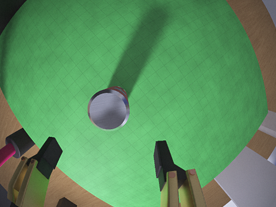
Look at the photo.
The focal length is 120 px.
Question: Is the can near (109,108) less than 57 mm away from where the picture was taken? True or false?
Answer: False.

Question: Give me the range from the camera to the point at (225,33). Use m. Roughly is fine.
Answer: 0.27

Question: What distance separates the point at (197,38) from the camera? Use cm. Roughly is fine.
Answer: 26

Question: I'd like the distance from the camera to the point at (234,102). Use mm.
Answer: 313

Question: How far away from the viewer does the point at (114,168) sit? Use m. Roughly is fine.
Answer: 0.30

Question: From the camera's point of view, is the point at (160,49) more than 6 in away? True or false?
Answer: True.

